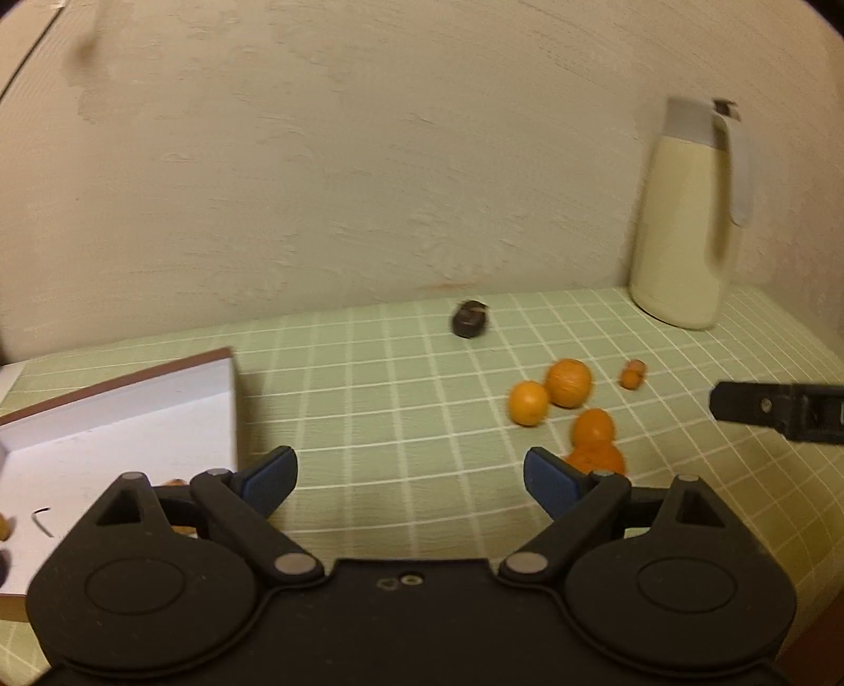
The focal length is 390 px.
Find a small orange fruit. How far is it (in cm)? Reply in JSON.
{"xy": [528, 396], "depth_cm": 27.0}
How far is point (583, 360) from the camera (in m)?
0.347
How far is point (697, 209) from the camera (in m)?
0.312
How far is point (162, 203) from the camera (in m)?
0.359
